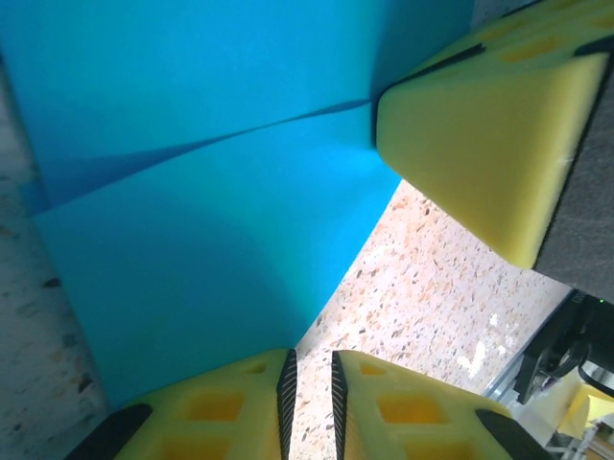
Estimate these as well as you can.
The thin cyan-blue paper seen at [201, 263] is located 1.7 inches from the end effector's fingertips.
